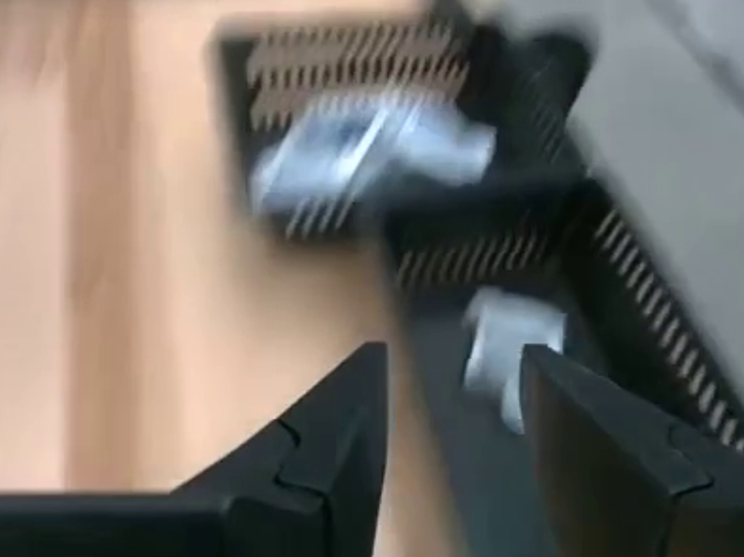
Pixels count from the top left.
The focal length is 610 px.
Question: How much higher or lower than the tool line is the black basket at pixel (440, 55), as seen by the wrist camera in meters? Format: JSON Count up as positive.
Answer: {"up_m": 0.044}

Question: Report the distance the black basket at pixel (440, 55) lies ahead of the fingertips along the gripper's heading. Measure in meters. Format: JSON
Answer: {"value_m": 0.254}

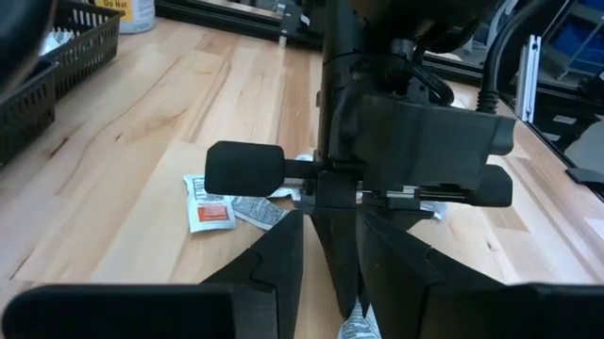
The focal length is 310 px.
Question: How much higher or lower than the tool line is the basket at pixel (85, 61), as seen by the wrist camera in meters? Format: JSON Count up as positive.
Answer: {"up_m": 0.056}

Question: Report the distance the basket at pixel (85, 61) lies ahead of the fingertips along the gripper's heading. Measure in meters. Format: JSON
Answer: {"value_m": 0.234}

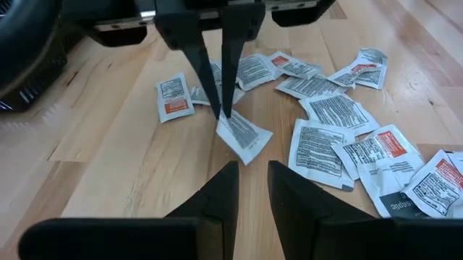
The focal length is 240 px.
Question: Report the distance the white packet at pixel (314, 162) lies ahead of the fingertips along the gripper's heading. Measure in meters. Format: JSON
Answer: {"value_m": 0.063}

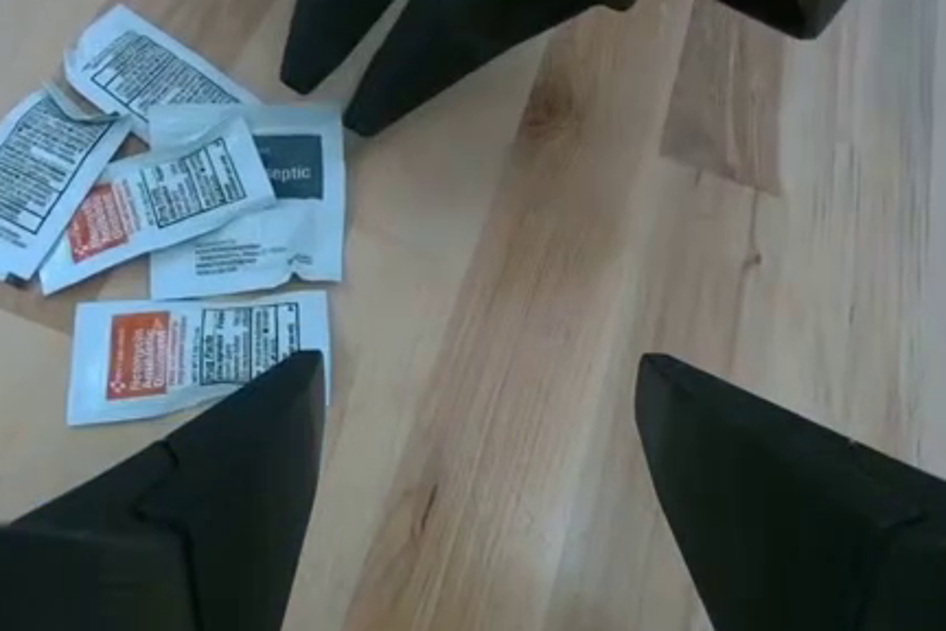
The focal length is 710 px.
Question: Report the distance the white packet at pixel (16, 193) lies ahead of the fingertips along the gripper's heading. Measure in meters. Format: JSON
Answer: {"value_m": 0.083}

